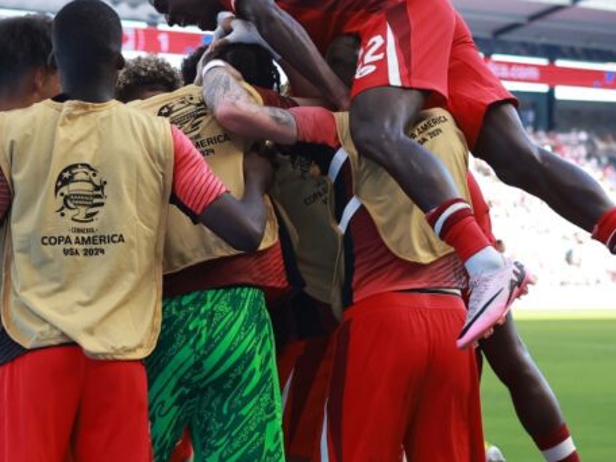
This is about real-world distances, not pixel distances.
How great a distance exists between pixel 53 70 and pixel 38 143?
683 mm

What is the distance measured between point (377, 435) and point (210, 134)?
3.44 feet

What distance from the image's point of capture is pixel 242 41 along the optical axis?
16.0ft

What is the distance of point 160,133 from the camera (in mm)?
4207

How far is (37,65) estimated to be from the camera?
186 inches

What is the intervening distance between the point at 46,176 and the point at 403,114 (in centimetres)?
112

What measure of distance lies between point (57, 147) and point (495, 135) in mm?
1604

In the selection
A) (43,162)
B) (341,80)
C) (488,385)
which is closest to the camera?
(43,162)

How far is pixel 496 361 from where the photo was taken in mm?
5475

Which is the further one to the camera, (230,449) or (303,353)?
(303,353)

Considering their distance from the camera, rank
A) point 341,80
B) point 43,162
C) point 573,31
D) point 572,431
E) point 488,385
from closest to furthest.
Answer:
point 43,162, point 341,80, point 572,431, point 488,385, point 573,31

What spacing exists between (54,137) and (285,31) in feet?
2.89

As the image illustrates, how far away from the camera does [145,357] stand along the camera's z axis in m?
4.25

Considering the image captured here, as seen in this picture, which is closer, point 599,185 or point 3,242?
point 3,242

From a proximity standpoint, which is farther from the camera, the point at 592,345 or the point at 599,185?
the point at 592,345

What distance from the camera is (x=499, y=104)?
16.6 ft

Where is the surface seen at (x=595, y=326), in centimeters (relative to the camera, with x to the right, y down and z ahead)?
(559, 186, 2989)

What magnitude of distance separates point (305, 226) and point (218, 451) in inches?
40.7

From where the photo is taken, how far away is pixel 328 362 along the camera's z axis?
515cm

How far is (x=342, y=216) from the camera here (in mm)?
4765

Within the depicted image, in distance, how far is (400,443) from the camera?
15.0 feet

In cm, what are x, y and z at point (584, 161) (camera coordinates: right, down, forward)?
(924, -233, 5139)

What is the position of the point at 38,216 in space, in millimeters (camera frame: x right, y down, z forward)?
(-729, -39, 4084)
